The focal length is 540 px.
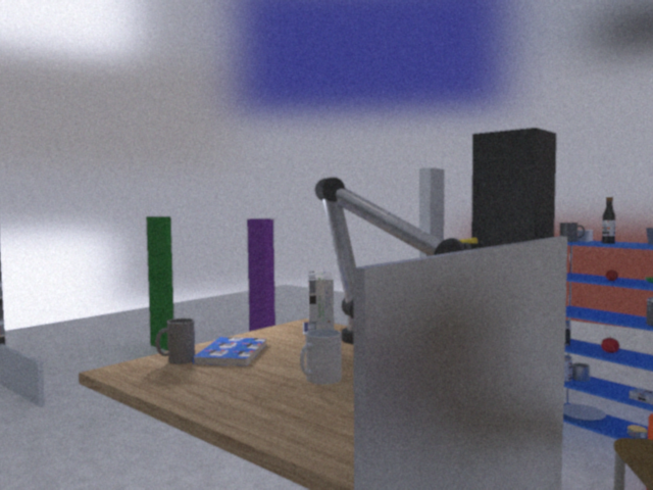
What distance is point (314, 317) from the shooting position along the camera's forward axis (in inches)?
52.22

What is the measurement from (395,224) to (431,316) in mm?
648

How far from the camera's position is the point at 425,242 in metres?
1.466

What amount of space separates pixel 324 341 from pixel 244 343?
38.4 cm

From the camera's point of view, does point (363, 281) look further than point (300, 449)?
No

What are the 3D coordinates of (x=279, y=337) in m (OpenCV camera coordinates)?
(-0.147, 0.287, 1.683)

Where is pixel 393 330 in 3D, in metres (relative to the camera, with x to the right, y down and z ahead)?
(0.097, 0.124, 0.786)

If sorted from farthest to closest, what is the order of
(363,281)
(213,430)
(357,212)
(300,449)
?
(357,212) > (213,430) > (300,449) > (363,281)

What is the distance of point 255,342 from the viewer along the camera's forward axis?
154.6cm

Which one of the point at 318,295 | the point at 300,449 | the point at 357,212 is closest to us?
the point at 300,449

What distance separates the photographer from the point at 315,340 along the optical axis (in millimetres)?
1236

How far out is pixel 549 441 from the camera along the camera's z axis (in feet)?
4.359

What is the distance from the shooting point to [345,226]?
5.161 ft

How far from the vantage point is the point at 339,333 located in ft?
4.205

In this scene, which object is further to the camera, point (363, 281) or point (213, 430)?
point (213, 430)

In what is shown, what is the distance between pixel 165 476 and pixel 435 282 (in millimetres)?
1921

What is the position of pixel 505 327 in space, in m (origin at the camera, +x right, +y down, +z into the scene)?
(0.361, 0.166, 1.095)

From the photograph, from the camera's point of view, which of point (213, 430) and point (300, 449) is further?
point (213, 430)

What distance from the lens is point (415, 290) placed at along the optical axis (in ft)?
2.718

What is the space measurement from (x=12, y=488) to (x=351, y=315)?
170.3cm

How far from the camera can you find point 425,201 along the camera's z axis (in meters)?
2.897

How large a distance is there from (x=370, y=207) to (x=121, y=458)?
1.796 metres

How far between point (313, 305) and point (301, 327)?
51.6cm
